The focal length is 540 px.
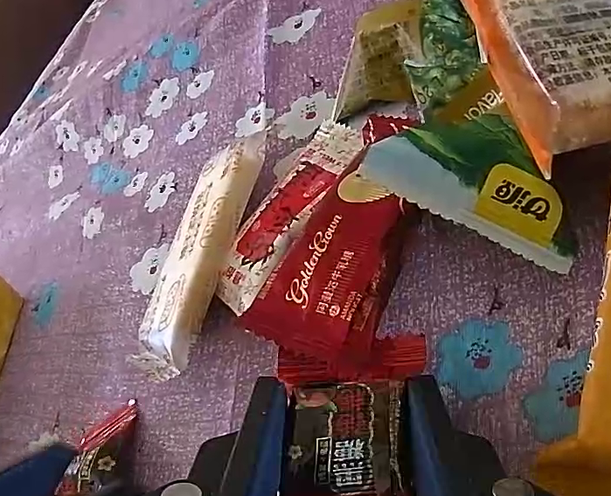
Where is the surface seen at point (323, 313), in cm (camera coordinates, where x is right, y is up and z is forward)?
(0.5, -1.6, 13.4)

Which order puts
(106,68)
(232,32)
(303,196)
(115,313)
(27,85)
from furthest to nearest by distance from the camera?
(27,85), (106,68), (232,32), (115,313), (303,196)

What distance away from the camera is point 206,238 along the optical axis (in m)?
0.172

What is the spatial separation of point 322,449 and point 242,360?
0.062 metres

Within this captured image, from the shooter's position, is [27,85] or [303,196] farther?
[27,85]

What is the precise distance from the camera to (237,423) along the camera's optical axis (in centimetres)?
15.2

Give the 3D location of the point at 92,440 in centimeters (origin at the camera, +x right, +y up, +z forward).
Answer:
(-7.9, -7.0, 17.8)

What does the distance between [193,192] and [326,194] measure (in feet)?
0.227

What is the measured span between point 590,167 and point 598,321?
0.054m

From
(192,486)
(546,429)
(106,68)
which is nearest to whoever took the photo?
(192,486)

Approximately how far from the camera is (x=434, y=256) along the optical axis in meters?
0.144

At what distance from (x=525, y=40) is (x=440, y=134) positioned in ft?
0.101

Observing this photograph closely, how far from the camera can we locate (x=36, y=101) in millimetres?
474

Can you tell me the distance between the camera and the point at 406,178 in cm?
12.1

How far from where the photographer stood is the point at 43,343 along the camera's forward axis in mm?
240

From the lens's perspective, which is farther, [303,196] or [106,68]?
[106,68]

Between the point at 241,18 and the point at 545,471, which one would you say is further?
the point at 241,18

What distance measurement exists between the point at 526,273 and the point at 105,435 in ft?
0.491

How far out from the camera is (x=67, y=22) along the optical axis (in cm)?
140.7

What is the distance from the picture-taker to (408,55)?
6.62 inches

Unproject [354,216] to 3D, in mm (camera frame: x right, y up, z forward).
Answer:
(13, 9, 144)

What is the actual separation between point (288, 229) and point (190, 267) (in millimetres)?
36

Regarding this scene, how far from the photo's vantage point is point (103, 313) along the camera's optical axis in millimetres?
221
